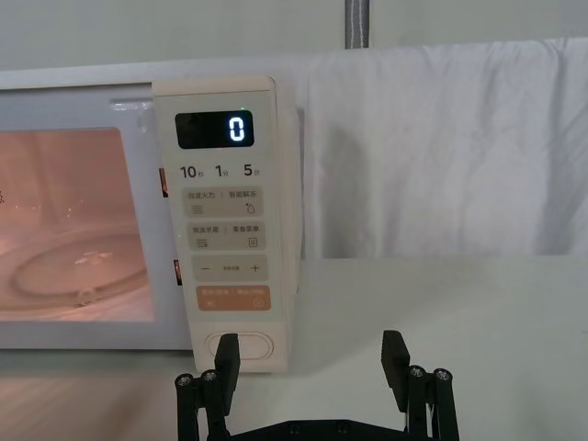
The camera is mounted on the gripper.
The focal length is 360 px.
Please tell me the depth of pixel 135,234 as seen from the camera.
approx. 0.280 metres
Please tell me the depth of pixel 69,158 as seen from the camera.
approx. 0.562 metres
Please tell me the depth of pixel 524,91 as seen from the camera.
approx. 0.540 metres
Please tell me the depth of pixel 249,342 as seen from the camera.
approx. 0.303 metres
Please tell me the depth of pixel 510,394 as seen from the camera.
approx. 0.301 metres
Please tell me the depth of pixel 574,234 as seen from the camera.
approx. 0.601 metres
